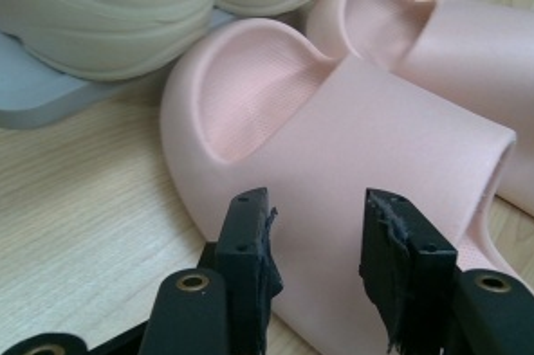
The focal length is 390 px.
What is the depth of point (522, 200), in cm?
24.8
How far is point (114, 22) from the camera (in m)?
0.145
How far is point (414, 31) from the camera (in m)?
0.218
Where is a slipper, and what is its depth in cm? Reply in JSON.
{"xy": [293, 121], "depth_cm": 14.6}
